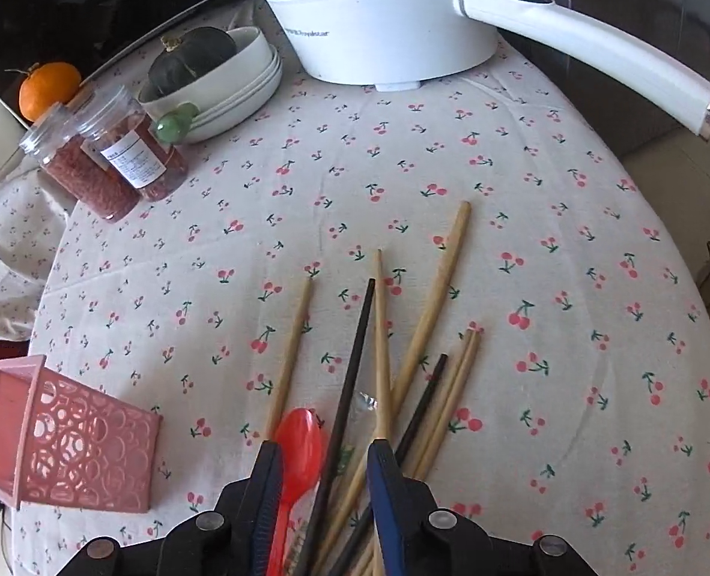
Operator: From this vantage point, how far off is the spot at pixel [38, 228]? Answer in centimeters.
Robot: About 45.4 centimeters.
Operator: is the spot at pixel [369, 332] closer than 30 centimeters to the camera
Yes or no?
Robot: Yes.
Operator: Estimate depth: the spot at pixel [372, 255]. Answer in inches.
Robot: About 9.0 inches.
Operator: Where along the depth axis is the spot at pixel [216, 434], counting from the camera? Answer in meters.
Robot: About 0.192 meters.
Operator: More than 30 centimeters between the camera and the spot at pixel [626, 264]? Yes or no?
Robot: No.
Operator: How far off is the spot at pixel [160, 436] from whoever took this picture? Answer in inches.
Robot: About 7.8 inches.
